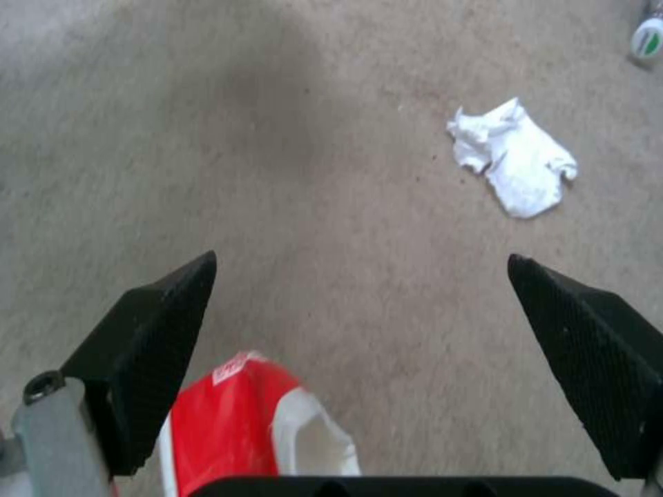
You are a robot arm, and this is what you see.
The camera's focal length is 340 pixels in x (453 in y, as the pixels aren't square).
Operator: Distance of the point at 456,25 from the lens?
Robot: 403mm
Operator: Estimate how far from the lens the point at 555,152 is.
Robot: 323mm
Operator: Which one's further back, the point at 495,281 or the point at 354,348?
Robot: the point at 495,281
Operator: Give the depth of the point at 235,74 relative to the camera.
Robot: 328mm
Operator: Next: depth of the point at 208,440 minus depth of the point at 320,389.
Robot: -66mm
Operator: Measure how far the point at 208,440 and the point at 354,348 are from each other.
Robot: 106mm
